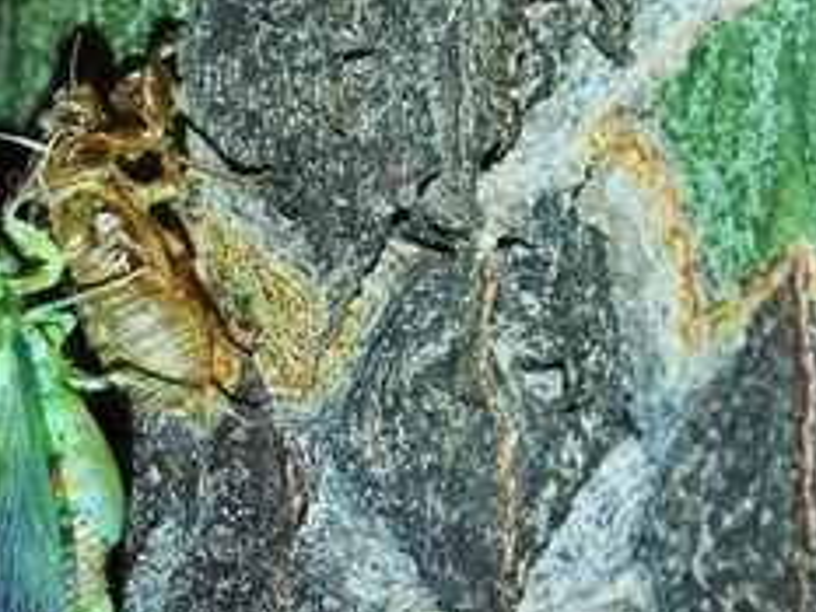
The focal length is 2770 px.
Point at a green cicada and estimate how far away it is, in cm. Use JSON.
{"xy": [19, 515], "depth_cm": 23.7}
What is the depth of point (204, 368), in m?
0.203
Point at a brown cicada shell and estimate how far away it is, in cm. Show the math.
Position in the image: (131, 239)
Endpoints: (85, 82), (180, 410)
Apparent size = √((180 - 85)² + (410 - 82)²) = 341 px
Physical size ≈ 2.6 cm
Depth = focal length · physical size / apparent size = 2770 · 2.6 / 341 = 21.1 cm
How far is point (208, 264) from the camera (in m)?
0.207
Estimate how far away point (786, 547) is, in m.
0.170
